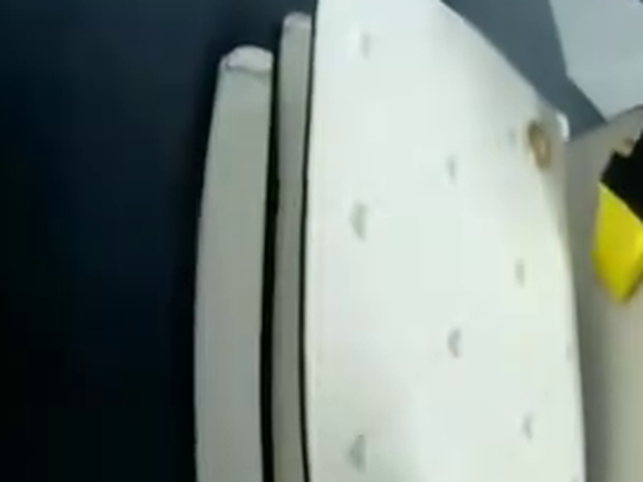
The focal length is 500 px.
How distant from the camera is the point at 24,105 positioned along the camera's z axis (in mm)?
114

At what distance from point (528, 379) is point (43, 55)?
0.571 feet

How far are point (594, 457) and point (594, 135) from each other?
13.0 cm

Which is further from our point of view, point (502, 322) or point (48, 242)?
point (502, 322)

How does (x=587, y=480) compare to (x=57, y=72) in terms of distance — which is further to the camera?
(x=587, y=480)

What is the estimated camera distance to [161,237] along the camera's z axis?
5.20 inches

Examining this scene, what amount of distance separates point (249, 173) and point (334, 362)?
7.3cm

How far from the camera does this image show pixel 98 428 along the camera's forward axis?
10.8cm

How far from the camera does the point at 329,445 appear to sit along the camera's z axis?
0.09 meters

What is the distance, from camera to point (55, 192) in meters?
0.12

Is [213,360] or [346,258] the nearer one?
[346,258]

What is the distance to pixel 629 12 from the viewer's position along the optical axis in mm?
350

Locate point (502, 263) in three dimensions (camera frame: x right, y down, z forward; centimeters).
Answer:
(5.5, 0.6, 14.6)

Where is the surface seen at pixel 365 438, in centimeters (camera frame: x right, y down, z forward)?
(0.9, 4.1, 9.9)

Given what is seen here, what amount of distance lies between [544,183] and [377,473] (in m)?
0.13

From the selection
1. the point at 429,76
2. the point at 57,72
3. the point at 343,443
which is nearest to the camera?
the point at 343,443

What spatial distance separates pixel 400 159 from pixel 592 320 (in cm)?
10.7

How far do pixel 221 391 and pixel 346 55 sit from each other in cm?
9.4

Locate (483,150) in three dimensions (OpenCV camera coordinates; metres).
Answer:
(0.051, -0.031, 0.154)

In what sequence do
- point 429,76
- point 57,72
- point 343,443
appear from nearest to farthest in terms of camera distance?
point 343,443, point 57,72, point 429,76

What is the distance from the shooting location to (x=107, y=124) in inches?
5.06

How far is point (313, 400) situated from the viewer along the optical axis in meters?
0.09

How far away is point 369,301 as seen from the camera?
109 mm
